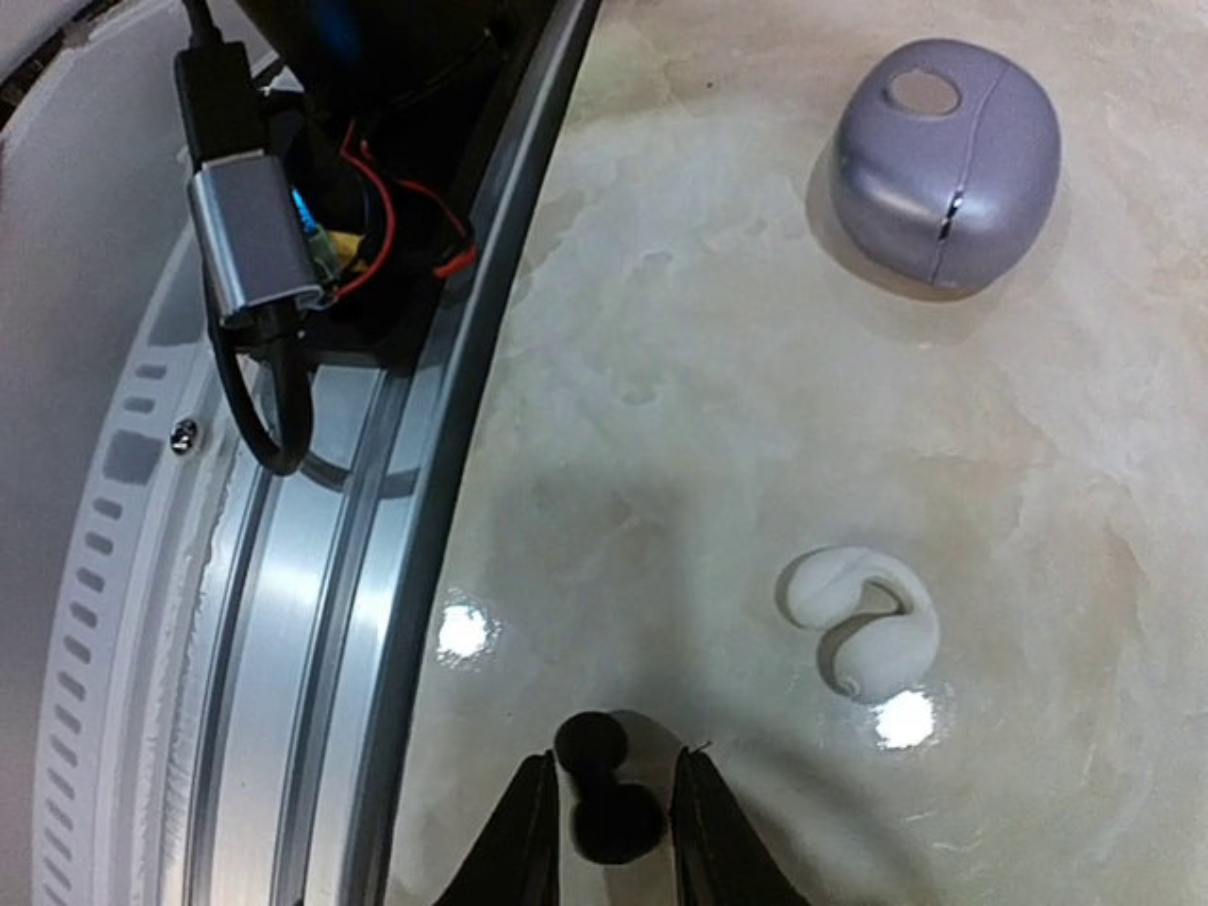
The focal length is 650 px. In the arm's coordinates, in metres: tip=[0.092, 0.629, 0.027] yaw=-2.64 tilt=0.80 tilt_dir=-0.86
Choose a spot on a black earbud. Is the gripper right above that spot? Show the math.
Black earbud: at (618, 822)
Going straight down, the gripper lands at: (627, 771)
Error right in the picture: about -0.002 m
Error up in the picture: about -0.009 m
Picture right, in the arm's axes = (cos(yaw), sin(yaw)) = (cos(-2.64), sin(-2.64)) = (-0.877, -0.481)
Picture up, in the arm's axes = (-sin(yaw), cos(yaw)) = (0.481, -0.877)
Move = error right * picture right + error up * picture up = -0.002 * (-0.877, -0.481) + (-0.009) * (0.481, -0.877) = (-0.003, 0.009) m
New position = tip + move = (0.092, 0.629) + (-0.003, 0.009) = (0.089, 0.638) m
Distance to move = sqrt((-0.003)^2 + 0.009^2) = 0.009 m
Lined up (within 0.02 m)? 0.009 < 0.02, so yes
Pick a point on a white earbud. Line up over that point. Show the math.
White earbud: at (888, 655)
Going straight down, the gripper lands at: (627, 771)
Error right in the picture: about 0.045 m
Error up in the picture: about 0.018 m
Picture right, in the arm's axes = (cos(yaw), sin(yaw)) = (cos(-2.64), sin(-2.64)) = (-0.877, -0.481)
Picture up, in the arm's axes = (-sin(yaw), cos(yaw)) = (0.481, -0.877)
Move = error right * picture right + error up * picture up = 0.045 * (-0.877, -0.481) + 0.018 * (0.481, -0.877) = (-0.031, -0.037) m
New position = tip + move = (0.092, 0.629) + (-0.031, -0.037) = (0.061, 0.592) m
Distance to move = sqrt((-0.031)^2 + (-0.037)^2) = 0.048 m
Lined up already (within 0.02 m)? 0.048 >= 0.02, so no
